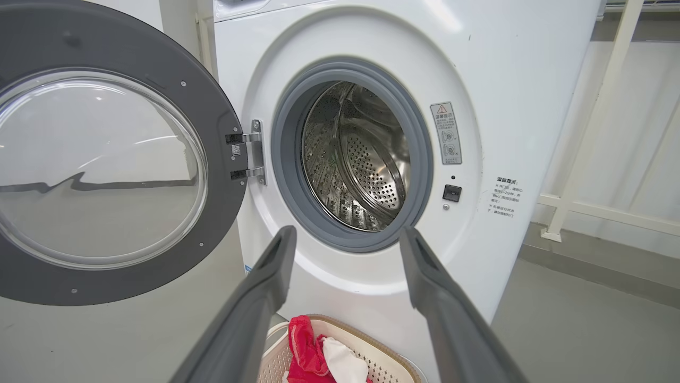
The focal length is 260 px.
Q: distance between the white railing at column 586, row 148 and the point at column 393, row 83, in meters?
It's about 1.005m.
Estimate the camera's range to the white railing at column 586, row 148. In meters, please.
Estimated at 0.923m.
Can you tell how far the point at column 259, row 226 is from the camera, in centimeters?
Around 64.9cm.
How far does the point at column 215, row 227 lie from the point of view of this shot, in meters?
About 0.555m from the camera.
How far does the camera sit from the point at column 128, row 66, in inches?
I'd estimate 15.1in.
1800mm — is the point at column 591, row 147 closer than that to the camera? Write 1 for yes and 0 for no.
1
